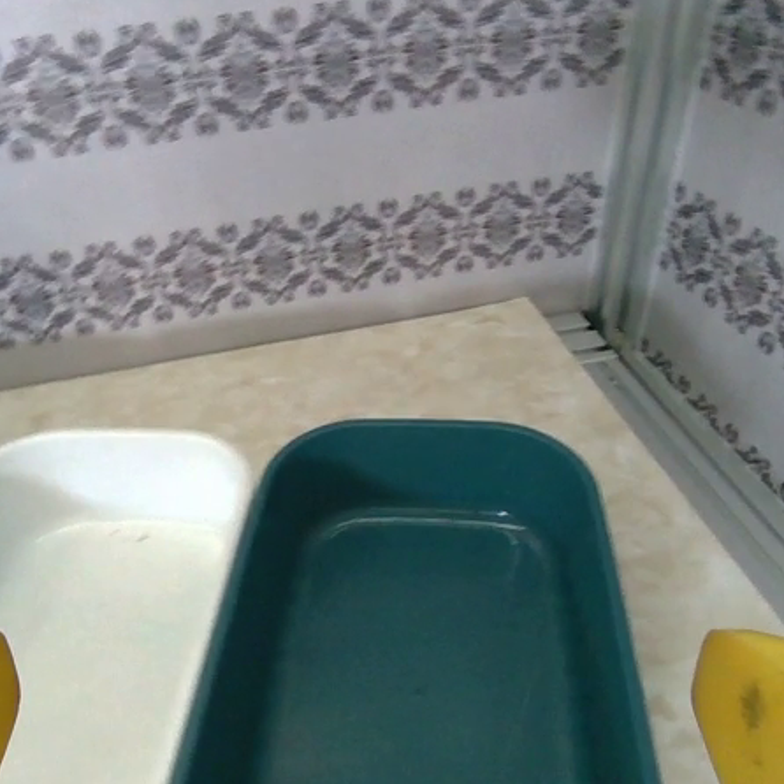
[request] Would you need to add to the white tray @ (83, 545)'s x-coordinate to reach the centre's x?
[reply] yes
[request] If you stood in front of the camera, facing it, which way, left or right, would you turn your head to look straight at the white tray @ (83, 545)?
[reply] right
